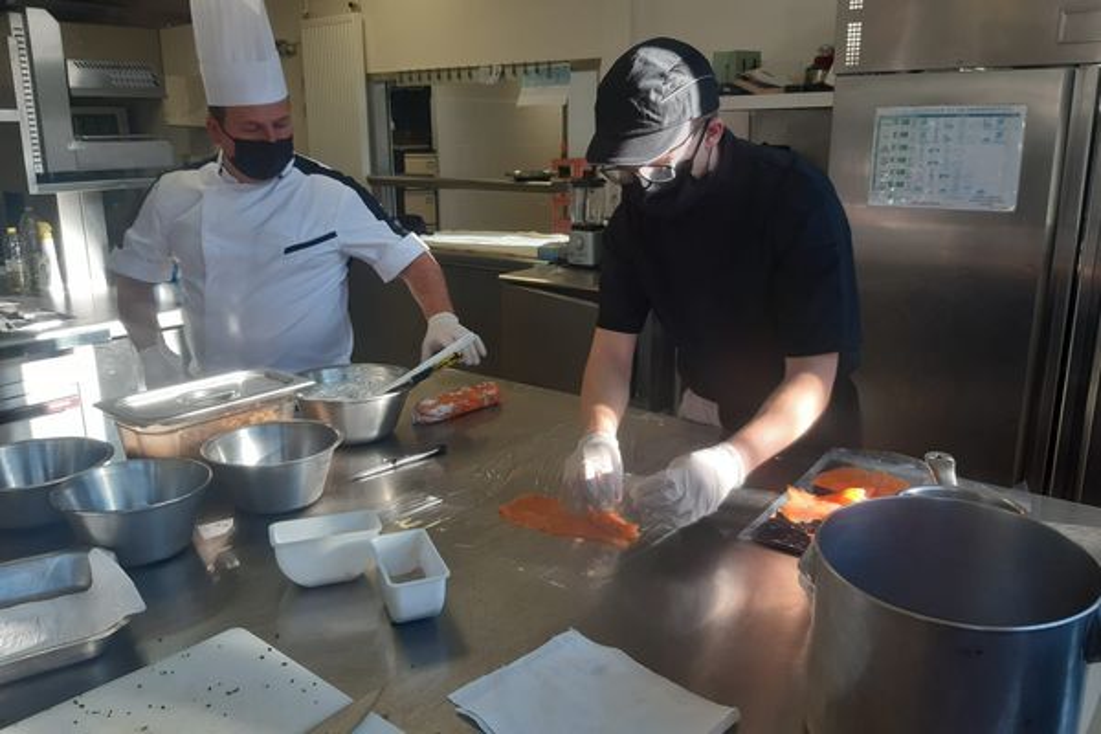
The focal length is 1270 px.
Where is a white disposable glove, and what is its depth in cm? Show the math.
Position in the image: (687, 487)
Edge pixels: (632, 516), (744, 459)
Apparent span = sqrt((744 - 632)**2 + (516 - 459)**2) = 126 px
Real span ~ 20.6 cm
Distance from the camera = focal length * real span / apparent span = 1270 * 20.6 / 126 = 207.6 cm
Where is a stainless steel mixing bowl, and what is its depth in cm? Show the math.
Position in the image: (134, 507)
Edge pixels: (61, 512), (200, 498)
Apparent span = sqrt((200 - 61)**2 + (512 - 498)**2) = 140 px
Real span ~ 22.4 cm
Distance from the camera = focal length * real span / apparent span = 1270 * 22.4 / 140 = 203.2 cm
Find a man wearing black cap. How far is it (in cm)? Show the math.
Position in the image: (711, 289)
Edge pixels: (689, 46), (718, 505)
Apparent span = sqrt((718 - 689)**2 + (505 - 46)**2) = 460 px
Real span ~ 87.0 cm
Distance from the camera = focal length * real span / apparent span = 1270 * 87.0 / 460 = 240.2 cm
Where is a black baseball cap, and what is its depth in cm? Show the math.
Position in the image: (650, 101)
Edge pixels: (591, 162), (698, 52)
Apparent span = sqrt((698 - 591)**2 + (162 - 52)**2) = 153 px
Real span ~ 27.0 cm
Distance from the camera = focal length * real span / apparent span = 1270 * 27.0 / 153 = 224.1 cm
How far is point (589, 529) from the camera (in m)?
2.098
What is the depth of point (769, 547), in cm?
201.8
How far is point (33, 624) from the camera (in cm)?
179.9
